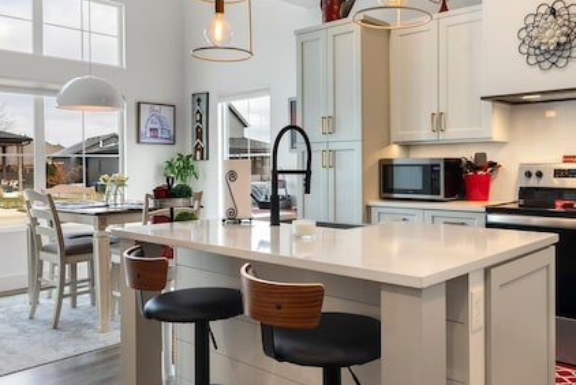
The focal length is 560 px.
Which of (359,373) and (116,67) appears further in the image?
(116,67)

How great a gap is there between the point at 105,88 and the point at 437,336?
3957 millimetres

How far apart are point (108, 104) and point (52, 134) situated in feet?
4.97

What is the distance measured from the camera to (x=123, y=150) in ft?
21.1

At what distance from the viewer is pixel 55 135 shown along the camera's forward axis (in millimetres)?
5924

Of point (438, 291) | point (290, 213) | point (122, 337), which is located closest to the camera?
point (438, 291)

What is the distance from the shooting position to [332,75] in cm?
424

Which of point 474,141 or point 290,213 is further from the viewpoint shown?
point 290,213

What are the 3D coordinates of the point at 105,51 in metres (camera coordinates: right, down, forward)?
(-1.99, -1.55, 6.25)

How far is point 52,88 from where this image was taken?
5817mm

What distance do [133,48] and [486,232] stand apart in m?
5.25

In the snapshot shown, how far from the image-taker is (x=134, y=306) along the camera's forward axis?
2453 mm

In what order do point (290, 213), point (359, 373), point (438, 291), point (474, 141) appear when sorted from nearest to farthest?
point (438, 291) → point (359, 373) → point (474, 141) → point (290, 213)

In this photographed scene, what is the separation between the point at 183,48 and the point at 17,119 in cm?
209

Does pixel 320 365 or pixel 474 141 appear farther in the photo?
pixel 474 141

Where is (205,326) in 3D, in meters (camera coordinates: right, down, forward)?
(-0.30, 0.49, 2.10)

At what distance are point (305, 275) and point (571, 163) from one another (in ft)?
7.70

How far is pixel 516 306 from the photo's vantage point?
6.05ft

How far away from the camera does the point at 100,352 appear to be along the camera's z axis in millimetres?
3667

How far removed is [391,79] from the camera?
168 inches

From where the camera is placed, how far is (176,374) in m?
2.78

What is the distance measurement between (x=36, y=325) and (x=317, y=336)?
3326 millimetres

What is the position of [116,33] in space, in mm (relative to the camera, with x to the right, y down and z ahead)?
(-1896, -1770, 6327)
